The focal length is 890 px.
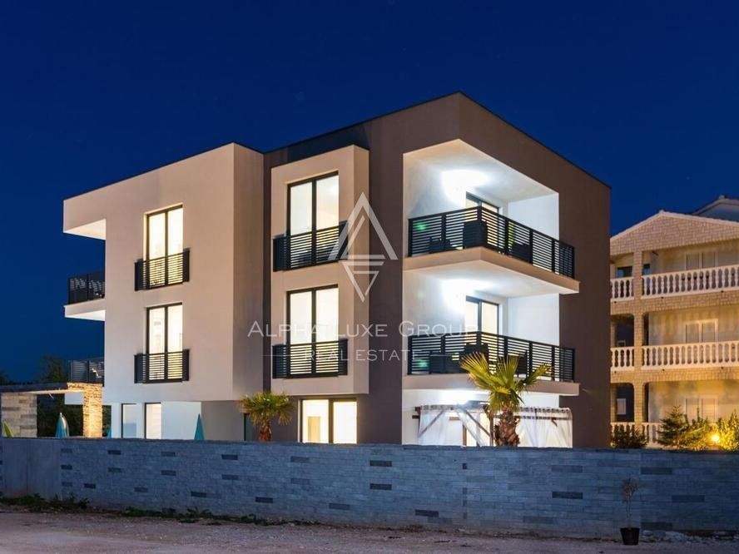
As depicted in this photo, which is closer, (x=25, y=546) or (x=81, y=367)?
(x=25, y=546)

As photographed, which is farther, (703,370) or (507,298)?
(703,370)

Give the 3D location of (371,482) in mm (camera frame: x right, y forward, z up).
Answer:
(36, 15673, -3618)

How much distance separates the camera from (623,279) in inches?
1440

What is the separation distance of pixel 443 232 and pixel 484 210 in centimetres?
114

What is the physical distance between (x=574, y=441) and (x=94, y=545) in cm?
1660

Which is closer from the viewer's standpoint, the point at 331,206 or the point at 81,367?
the point at 331,206

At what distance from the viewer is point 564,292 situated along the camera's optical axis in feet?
86.2

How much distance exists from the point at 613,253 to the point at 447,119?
18.0 meters

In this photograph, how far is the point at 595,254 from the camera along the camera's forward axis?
94.5 feet

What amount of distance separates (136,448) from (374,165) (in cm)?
923

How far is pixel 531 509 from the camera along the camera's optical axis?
14.2 m

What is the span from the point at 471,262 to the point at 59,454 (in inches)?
423

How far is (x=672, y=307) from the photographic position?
3484cm

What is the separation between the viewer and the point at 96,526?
16.4m

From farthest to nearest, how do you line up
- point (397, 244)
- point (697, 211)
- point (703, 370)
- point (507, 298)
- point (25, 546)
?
point (697, 211), point (703, 370), point (507, 298), point (397, 244), point (25, 546)

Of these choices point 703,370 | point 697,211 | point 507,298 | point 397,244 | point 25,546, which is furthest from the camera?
point 697,211

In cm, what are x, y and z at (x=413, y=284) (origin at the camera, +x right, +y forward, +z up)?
(111, 2256, -18)

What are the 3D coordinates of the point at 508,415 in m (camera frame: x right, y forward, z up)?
(2.85, 18.21, -2.84)

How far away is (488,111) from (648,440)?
17.1 meters

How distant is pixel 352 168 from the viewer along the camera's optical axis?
22.5 metres

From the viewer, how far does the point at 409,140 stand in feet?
73.3

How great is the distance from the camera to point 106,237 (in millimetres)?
28531
